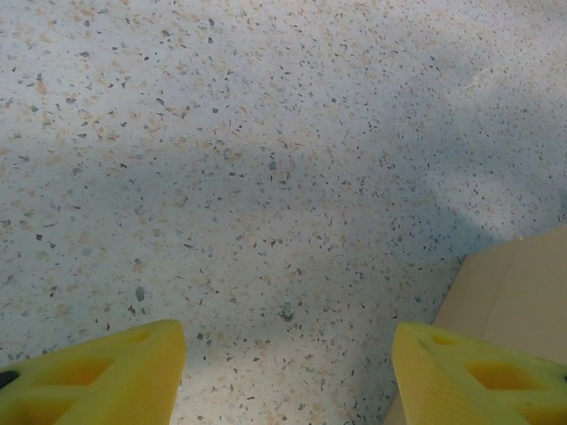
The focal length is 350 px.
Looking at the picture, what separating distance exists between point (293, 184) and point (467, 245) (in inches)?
5.00

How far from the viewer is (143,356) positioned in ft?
0.229

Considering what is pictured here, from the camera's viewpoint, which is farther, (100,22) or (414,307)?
(414,307)

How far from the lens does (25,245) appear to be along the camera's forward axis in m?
0.123

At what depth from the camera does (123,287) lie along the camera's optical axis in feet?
0.436

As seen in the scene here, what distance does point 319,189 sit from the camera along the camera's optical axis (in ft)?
0.604

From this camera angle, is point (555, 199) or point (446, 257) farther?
point (555, 199)

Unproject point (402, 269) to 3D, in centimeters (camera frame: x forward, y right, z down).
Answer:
(19.4, 6.7, 3.2)

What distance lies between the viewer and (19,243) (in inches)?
4.83

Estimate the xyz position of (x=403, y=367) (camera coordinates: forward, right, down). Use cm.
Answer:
(8.5, 3.0, 3.9)

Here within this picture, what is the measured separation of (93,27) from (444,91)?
228 millimetres

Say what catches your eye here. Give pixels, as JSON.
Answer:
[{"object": "box", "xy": [514, 292]}]

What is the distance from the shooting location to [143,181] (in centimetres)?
14.6

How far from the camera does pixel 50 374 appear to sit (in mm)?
64

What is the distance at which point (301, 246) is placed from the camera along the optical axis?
0.171 m

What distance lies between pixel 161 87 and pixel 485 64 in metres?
0.270

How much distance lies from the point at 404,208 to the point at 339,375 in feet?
0.335

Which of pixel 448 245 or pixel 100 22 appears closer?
pixel 100 22
